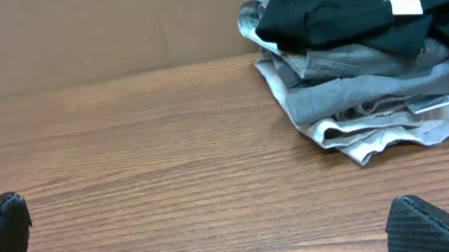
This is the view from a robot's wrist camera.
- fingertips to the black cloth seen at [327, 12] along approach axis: 29.1 cm
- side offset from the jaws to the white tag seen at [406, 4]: Right: 18.2 cm
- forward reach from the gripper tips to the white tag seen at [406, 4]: 27.8 cm
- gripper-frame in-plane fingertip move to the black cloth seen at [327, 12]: Right: 11.4 cm, then down: 2.8 cm
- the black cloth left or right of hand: Right
